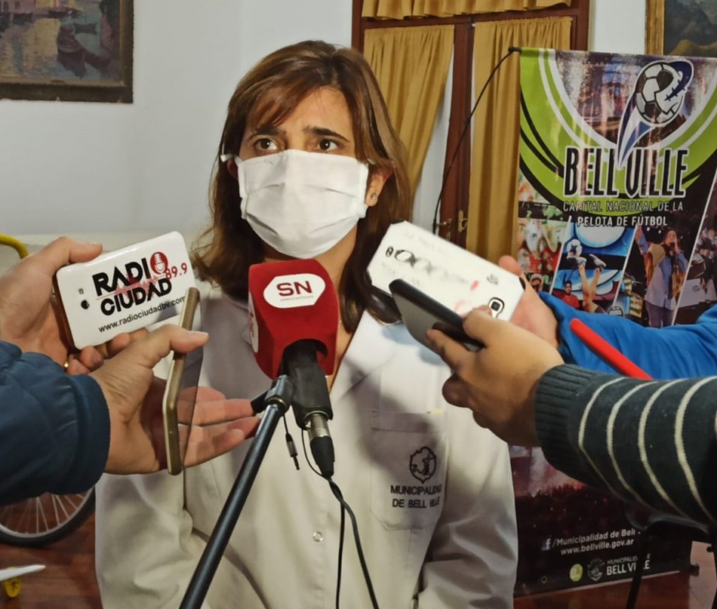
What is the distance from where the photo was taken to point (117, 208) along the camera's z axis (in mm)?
4351

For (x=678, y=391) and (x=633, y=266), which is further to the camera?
(x=633, y=266)

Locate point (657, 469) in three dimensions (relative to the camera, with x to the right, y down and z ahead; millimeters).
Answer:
(249, 137, 670)

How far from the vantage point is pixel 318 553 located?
1.19 metres

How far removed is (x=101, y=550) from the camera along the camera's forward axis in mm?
1209

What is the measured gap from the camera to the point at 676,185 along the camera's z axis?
279cm

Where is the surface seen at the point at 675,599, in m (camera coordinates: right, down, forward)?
(1.16, 1.08, 2.94)

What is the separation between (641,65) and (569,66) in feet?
0.82

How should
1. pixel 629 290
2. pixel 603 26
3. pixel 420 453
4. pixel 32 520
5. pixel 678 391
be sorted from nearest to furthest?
1. pixel 678 391
2. pixel 420 453
3. pixel 629 290
4. pixel 32 520
5. pixel 603 26

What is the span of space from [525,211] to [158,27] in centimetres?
263

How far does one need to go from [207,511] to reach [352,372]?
304 mm

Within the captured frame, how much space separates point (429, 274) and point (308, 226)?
14.8 inches

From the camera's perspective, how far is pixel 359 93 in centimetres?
131

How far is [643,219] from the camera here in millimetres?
2754

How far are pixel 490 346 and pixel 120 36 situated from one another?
397 centimetres

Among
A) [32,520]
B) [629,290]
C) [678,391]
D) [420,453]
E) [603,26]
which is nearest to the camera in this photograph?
[678,391]

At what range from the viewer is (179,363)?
0.84 metres

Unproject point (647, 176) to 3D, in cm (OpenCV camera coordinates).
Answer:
(99, -44, 275)

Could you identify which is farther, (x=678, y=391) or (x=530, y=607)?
(x=530, y=607)

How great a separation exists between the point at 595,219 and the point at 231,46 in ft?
8.88

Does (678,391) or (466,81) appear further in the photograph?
(466,81)

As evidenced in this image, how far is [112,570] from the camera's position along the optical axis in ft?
3.90

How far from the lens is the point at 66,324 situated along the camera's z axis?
3.52ft
